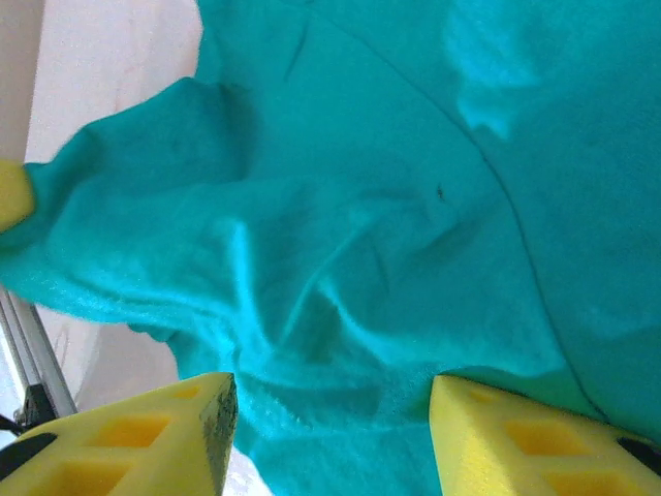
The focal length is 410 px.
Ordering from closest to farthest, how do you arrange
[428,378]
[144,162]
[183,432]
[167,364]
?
[183,432], [428,378], [144,162], [167,364]

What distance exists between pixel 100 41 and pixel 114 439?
0.279 meters

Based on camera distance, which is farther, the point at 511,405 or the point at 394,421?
the point at 394,421

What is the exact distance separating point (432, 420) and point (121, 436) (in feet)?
0.211

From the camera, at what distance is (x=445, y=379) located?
8.5cm

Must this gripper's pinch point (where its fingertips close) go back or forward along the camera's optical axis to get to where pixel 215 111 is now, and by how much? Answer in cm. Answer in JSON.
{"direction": "forward", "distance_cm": 4.4}

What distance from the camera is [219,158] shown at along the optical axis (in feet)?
0.437

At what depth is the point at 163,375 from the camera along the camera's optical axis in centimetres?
20.7

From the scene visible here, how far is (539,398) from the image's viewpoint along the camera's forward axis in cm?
7.5

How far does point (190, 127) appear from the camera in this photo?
0.433 feet

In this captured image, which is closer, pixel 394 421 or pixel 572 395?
pixel 572 395

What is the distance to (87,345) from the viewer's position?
0.922 feet

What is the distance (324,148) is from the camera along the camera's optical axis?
115 millimetres

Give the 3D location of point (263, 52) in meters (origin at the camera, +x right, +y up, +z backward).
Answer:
(-0.021, 0.064, -0.131)

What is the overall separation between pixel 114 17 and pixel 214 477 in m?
0.275

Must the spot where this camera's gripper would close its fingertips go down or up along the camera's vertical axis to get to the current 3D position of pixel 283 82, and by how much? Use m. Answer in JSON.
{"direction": "up", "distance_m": 0.086}

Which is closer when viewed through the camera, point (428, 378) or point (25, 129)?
point (428, 378)

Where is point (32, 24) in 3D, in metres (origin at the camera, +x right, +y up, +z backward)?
(-0.294, 0.222, -0.400)

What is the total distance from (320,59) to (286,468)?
0.411 feet

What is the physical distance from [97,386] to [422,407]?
25.4 cm

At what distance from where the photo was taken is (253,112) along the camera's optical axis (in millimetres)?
136

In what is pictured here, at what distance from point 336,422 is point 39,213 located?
9.9cm

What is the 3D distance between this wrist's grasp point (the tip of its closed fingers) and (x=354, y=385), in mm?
6

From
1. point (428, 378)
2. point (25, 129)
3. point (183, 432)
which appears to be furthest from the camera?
point (25, 129)

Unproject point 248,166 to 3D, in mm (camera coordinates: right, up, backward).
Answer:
(-27, 27, -134)

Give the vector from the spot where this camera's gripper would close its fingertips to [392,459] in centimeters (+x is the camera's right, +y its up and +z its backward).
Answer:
(1.5, -2.0, -0.9)

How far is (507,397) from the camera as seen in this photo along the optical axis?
77 millimetres
